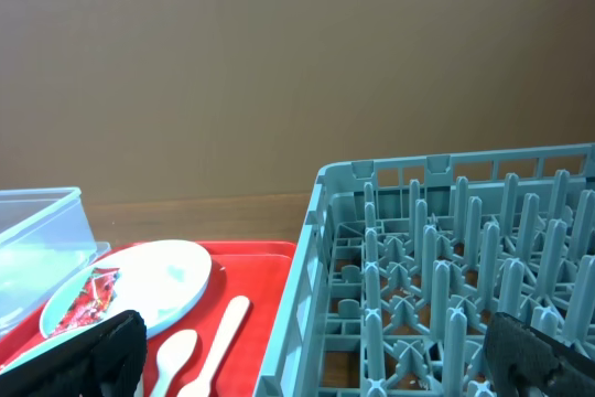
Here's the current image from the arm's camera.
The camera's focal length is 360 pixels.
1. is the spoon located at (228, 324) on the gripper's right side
no
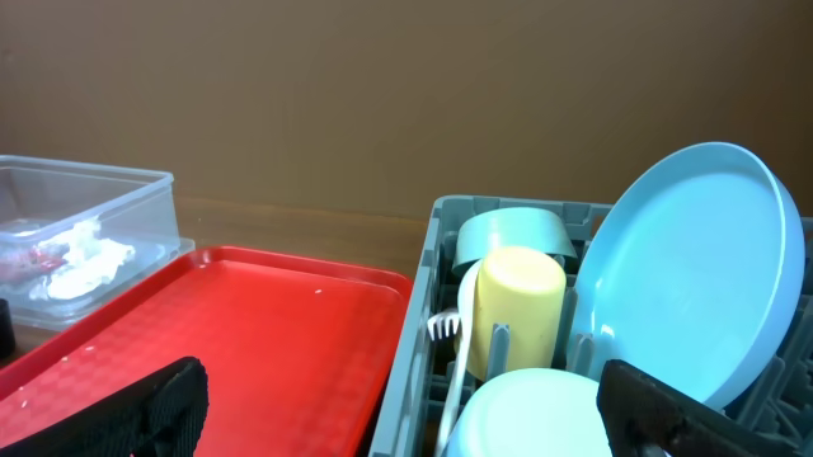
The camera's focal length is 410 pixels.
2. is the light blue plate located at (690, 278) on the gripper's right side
yes
